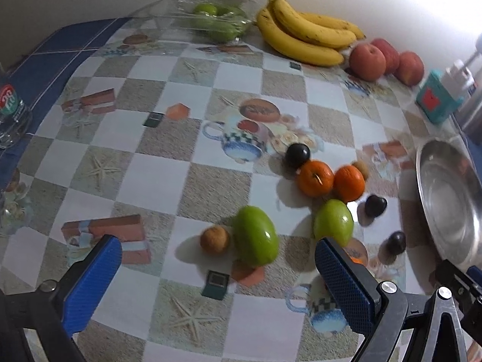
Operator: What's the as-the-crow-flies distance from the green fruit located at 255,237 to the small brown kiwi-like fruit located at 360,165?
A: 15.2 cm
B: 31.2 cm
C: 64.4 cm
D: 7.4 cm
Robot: A
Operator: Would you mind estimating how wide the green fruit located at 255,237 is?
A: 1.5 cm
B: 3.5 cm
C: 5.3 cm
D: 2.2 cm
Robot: B
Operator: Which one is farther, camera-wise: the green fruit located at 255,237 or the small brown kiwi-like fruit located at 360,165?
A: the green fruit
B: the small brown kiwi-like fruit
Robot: B
